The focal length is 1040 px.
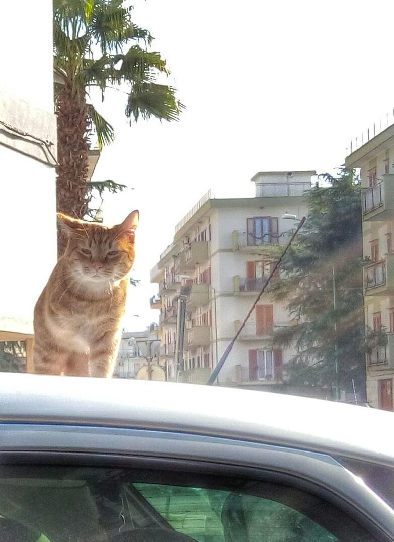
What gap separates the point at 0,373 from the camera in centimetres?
156

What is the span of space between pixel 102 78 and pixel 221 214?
4091 centimetres

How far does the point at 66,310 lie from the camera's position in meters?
4.78

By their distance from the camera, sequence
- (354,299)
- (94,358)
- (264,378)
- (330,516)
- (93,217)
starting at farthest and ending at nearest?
(264,378)
(354,299)
(93,217)
(94,358)
(330,516)

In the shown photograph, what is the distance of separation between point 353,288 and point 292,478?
42541 mm

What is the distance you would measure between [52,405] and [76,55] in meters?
14.3

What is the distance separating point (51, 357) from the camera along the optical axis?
15.5 ft

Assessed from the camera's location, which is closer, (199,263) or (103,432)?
(103,432)

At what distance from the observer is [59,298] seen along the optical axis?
4.84 m

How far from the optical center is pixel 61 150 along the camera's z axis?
1498 centimetres

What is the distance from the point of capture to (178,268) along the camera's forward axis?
204 feet

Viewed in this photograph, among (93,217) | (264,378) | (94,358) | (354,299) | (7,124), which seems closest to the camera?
(94,358)

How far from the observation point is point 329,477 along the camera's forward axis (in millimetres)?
1314

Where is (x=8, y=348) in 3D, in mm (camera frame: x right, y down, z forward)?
(-3503, 1447, 19391)

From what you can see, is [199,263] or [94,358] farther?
[199,263]

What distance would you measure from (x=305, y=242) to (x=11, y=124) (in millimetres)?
36438

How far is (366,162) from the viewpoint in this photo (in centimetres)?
3738

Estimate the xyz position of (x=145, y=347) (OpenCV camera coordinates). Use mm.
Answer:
(-891, 1323, 18078)

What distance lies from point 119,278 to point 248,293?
167 feet

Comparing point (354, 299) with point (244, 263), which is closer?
point (354, 299)

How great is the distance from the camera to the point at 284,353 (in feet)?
182

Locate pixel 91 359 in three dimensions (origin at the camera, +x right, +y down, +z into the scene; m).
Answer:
(-0.48, 0.40, 4.75)

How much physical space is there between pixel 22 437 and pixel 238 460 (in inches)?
10.8
